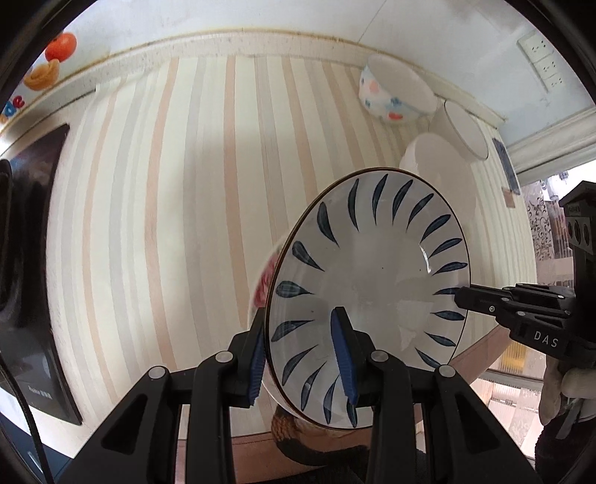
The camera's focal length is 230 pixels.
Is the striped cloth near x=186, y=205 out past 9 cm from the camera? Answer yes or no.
yes
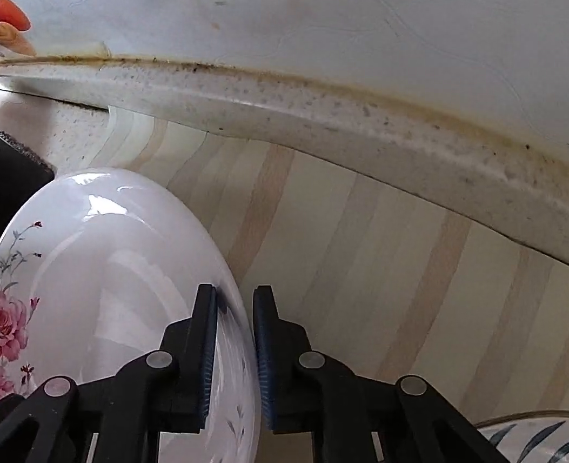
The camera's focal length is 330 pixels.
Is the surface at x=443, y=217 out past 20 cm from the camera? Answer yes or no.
no
